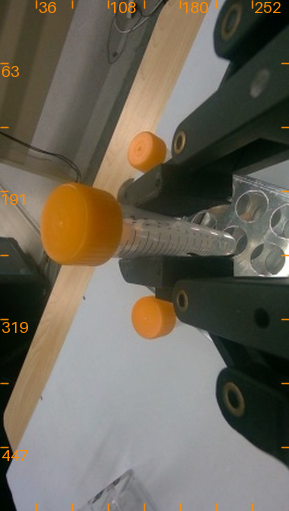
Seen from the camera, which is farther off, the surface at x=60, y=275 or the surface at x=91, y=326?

The surface at x=60, y=275, by depth.

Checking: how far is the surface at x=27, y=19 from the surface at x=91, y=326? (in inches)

I get 52.9 inches.

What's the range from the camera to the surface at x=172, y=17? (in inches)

13.0 inches or so.

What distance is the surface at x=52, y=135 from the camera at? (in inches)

74.6 inches or so.

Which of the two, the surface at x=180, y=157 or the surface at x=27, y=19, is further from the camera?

I'd go with the surface at x=27, y=19.

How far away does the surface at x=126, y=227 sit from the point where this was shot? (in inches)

Estimated at 2.6 inches.

